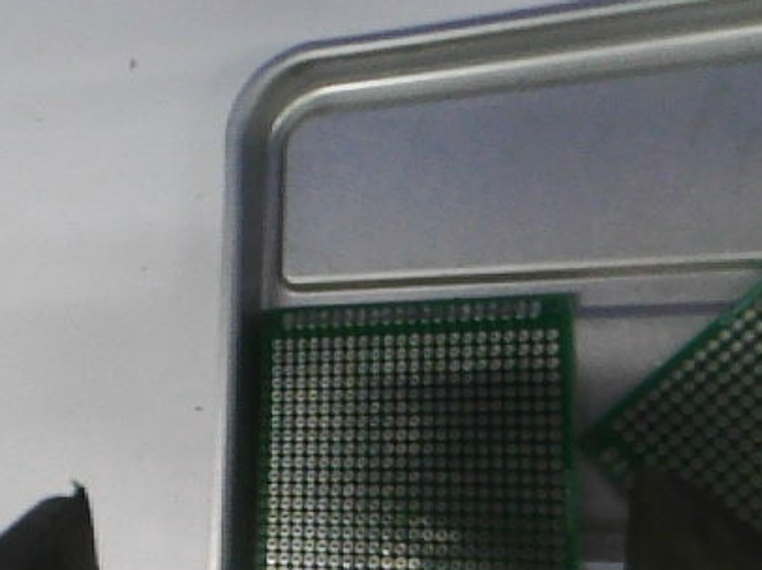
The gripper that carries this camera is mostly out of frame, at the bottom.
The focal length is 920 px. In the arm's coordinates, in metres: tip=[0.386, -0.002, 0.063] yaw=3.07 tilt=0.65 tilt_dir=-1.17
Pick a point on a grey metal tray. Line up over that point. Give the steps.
Grey metal tray: at (622, 152)
Going straight down, the gripper lands at: (466, 536)
Gap right in the picture ~ 0.032 m
Gap up in the picture ~ 0.067 m
Picture right, in the arm's axes = (cos(yaw), sin(yaw)) = (cos(3.07), sin(3.07)) = (-0.997, 0.072)
Picture up, in the arm's axes = (-sin(yaw), cos(yaw)) = (-0.072, -0.997)
Move = gap right * picture right + gap up * picture up = 0.032 * (-0.997, 0.072) + 0.067 * (-0.072, -0.997) = (-0.037, -0.064) m
New position = tip + move = (0.386, -0.002) + (-0.037, -0.064) = (0.349, -0.066) m
Distance to move = sqrt((-0.037)**2 + (-0.064)**2) = 0.074 m
Lined up before moving (within 0.02 m)? 0.074 >= 0.02, so no
